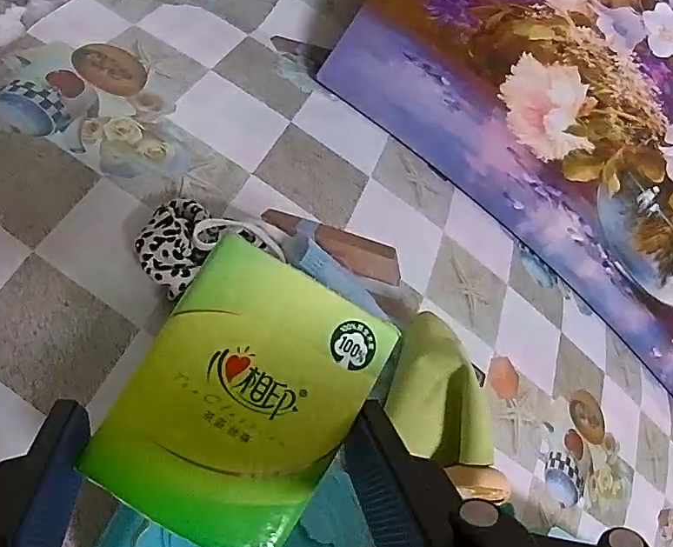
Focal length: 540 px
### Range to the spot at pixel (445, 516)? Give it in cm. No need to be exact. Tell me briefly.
8 centimeters, roughly.

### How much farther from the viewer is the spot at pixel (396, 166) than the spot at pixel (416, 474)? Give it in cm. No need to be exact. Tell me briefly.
Around 30 centimeters deeper.

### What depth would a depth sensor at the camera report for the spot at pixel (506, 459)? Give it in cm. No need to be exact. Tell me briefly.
Depth: 33 centimeters.

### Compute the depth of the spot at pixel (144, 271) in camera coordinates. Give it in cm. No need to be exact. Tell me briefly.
The spot at pixel (144, 271) sits about 25 centimeters away.

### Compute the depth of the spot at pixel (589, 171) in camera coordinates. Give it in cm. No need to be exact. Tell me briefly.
It's roughly 39 centimeters from the lens.

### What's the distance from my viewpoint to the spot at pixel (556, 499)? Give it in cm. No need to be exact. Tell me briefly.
Around 34 centimeters.

